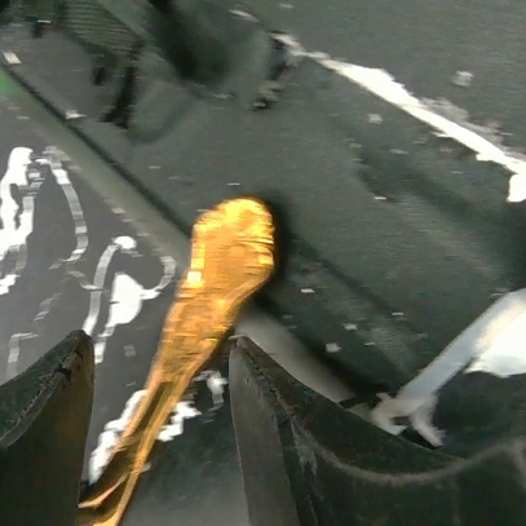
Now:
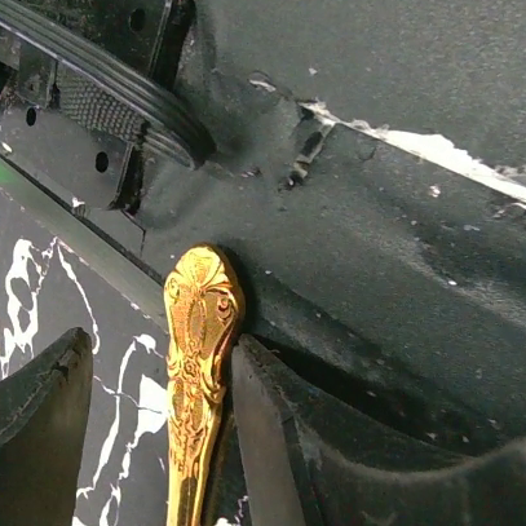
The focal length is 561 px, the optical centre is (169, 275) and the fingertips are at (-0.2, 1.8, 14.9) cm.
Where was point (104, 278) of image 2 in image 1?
[91, 185]
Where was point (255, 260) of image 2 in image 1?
[224, 173]
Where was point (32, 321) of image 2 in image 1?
[26, 222]
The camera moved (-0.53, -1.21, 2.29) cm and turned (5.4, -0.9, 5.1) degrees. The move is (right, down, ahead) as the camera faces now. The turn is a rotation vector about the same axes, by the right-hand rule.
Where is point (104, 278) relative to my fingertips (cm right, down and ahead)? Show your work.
Match in image 1: (91, 185)
Lens distortion: small
Without the rotation = (91, 185) rotated by (-5.4, 0.9, -5.1) degrees = (95, 245)
Disparity in y = 245 - 278 = -33 px
Pixels from centre = 245 - 275 = -30 px
Depth = (focal length × move down - pixels from centre × move ahead) / disparity = (561 × (-1.21) - (-30) × 2.29) / (-33) = (-678.81 - (-68.7)) / (-33) = -610.11 / (-33) = 18.5 cm
Right of the camera = (x - centre x) × depth / focal length = (104 - 169) × 18.5 / 561 = -2.1 cm
Down from the camera = (y - centre y) × depth / focal length = (278 - 275) × 18.5 / 561 = 0.1 cm
From the fingertips = (right, down, depth) - fingertips = (-2.1, 0.1, 18.5) - (-0.2, 1.8, 14.9) = (-1.9, -1.7, 3.6) cm
Between the fingers? no
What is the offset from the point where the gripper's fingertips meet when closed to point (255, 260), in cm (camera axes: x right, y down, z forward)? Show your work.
Match in image 1: (224, 173)
Lens distortion: small
Without the rotation = (224, 173) rotated by (-5.4, 0.9, -5.1) degrees = (225, 222)
Disparity in y = 222 - 260 = -38 px
Pixels from centre = 222 - 275 = -53 px
Depth = (focal length × move down - pixels from centre × move ahead) / disparity = (561 × (-1.21) - (-53) × 2.29) / (-38) = (-678.81 - (-121.37)) / (-38) = -557.44 / (-38) = 14.7 cm
Right of the camera = (x - centre x) × depth / focal length = (255 - 169) × 14.7 / 561 = 2.3 cm
Down from the camera = (y - centre y) × depth / focal length = (260 - 275) × 14.7 / 561 = -0.4 cm
From the fingertips = (right, down, depth) - fingertips = (2.3, -0.4, 14.7) - (-0.2, 1.8, 14.9) = (2.5, -2.2, -0.2) cm
Between the fingers? no
